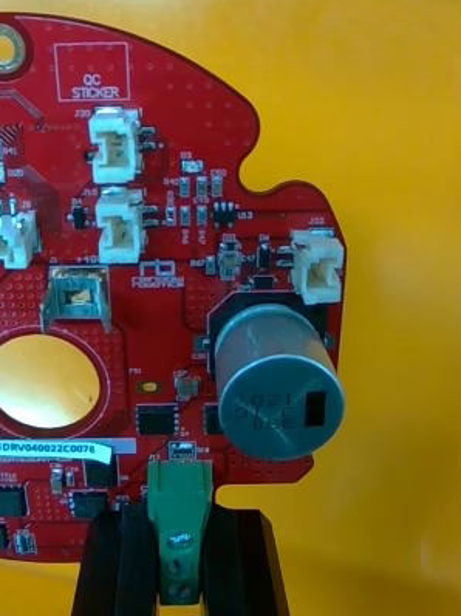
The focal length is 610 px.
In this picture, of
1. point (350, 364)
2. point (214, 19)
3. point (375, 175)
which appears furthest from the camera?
point (350, 364)

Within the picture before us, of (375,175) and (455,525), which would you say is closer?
(375,175)

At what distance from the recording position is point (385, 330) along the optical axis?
0.221m

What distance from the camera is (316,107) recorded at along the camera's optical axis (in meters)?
0.191

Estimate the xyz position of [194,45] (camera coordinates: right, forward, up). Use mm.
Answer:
(-11, 182, 82)

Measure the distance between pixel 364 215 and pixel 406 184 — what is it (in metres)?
0.017

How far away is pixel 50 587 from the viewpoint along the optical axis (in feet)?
0.854

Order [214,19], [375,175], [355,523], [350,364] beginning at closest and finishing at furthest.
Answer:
[214,19] → [375,175] → [350,364] → [355,523]

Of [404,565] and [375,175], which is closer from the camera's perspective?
[375,175]

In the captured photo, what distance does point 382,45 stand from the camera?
0.185 metres

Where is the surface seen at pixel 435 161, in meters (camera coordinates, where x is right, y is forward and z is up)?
(0.067, 0.199, 0.048)

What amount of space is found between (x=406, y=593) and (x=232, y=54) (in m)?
0.222

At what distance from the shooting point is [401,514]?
25.1 centimetres

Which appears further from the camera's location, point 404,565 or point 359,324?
point 404,565

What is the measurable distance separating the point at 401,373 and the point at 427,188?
6.8cm

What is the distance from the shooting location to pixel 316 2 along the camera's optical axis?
0.588 feet

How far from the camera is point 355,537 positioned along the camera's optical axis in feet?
0.836

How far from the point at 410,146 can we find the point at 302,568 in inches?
6.74

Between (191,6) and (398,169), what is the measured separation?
84 millimetres

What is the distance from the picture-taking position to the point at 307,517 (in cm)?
25.0

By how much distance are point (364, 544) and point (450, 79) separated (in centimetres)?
17.8

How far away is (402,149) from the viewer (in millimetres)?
197

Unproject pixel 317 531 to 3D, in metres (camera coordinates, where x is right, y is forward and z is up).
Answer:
(0.034, 0.253, -0.087)
